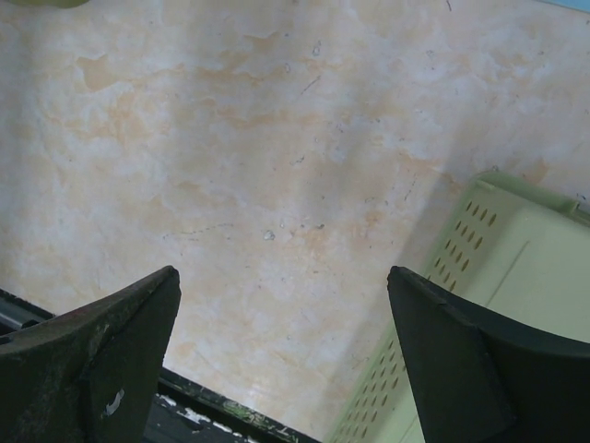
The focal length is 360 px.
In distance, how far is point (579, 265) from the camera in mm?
174

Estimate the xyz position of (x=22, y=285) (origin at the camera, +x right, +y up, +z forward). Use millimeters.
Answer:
(-281, -63, 369)

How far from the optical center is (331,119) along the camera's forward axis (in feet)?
0.879

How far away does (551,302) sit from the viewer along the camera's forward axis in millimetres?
180

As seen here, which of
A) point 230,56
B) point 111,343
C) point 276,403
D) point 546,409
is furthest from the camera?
point 276,403

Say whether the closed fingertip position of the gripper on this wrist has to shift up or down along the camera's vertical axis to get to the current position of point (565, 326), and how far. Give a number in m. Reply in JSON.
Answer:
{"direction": "down", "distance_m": 0.031}

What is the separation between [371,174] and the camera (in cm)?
26.9

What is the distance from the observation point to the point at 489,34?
0.235 m

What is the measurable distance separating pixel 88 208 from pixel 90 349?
0.292 meters

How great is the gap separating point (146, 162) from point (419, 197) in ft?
0.743

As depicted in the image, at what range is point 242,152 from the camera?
28.8 centimetres

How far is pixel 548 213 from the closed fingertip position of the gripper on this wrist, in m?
0.134

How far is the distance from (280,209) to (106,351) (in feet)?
0.687

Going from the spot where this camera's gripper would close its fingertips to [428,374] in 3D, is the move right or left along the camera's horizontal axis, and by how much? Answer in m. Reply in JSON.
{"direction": "right", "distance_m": 0.044}

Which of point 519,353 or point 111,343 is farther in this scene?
point 111,343

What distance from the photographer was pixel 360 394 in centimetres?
28.9

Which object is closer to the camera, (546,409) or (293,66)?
(546,409)

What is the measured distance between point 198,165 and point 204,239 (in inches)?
2.47

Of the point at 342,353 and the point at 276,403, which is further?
the point at 276,403

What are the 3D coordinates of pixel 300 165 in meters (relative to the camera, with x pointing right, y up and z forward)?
(0.004, 0.045, 0.280)

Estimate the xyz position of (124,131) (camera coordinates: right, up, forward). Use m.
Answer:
(-0.146, 0.080, 0.308)

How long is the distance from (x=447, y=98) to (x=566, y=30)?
7.8 centimetres

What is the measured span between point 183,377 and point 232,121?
0.244 meters

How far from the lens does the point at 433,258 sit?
264 mm

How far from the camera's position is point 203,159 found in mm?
297

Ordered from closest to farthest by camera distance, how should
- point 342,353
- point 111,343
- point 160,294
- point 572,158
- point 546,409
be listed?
1. point 546,409
2. point 111,343
3. point 160,294
4. point 572,158
5. point 342,353

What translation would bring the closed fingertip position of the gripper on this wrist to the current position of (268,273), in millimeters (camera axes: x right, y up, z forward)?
(-18, -21, 154)
